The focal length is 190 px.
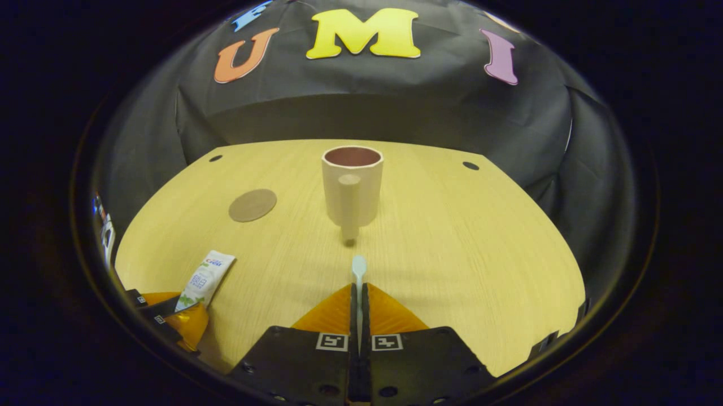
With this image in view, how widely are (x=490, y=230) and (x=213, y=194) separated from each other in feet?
1.828

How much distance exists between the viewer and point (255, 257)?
20.9 cm

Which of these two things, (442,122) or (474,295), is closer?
(474,295)

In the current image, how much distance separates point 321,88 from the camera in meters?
0.425

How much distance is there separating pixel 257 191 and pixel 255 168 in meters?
0.132

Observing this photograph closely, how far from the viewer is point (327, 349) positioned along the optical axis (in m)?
0.062

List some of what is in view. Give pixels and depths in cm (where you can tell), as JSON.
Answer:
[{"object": "round wooden desktop", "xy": [452, 237], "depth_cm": 24.6}, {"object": "tube", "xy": [204, 278]}, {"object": "beige cup", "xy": [351, 183], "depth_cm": 17.0}, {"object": "pale toothbrush", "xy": [358, 265]}]

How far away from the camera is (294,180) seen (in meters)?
0.355

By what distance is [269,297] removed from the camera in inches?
6.72

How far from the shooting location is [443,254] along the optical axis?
0.223 m

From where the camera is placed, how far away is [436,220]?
10.74 inches

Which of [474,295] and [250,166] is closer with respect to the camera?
[474,295]

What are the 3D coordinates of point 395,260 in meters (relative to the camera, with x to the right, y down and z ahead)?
(0.044, 0.054, 0.217)

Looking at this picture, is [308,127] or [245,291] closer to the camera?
[245,291]

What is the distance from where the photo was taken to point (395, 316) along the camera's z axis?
9.8cm

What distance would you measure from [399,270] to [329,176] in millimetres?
150

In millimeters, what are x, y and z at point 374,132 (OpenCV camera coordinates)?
(52, -324, 537)

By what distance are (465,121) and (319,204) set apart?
552mm
